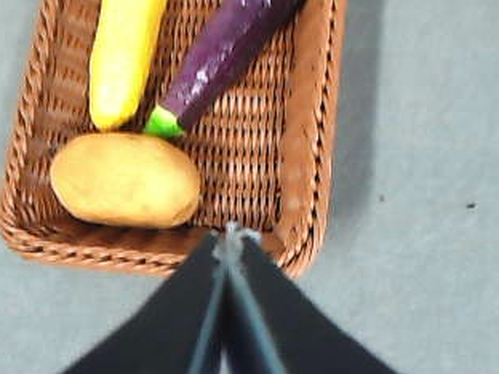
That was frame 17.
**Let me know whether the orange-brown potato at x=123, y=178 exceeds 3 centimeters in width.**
Yes

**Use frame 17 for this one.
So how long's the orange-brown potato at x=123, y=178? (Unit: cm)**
About 8.8 centimeters

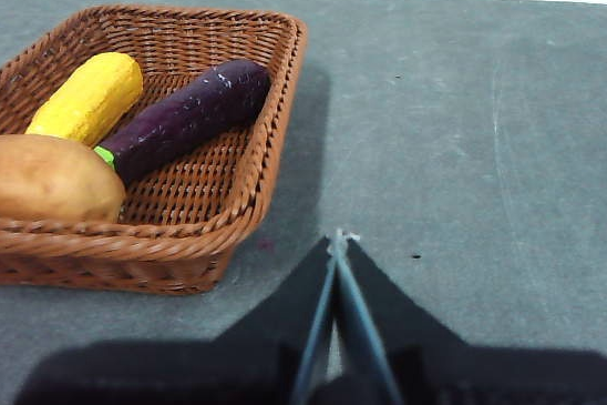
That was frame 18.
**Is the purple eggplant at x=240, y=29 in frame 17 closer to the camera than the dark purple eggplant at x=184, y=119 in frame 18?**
No

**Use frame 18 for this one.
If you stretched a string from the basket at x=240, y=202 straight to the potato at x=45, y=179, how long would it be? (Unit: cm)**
About 9.2 centimeters

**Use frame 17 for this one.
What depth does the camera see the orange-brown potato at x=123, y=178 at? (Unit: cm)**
About 40.7 centimeters

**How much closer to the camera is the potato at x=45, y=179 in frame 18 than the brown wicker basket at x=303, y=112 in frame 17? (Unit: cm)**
19.5 centimeters

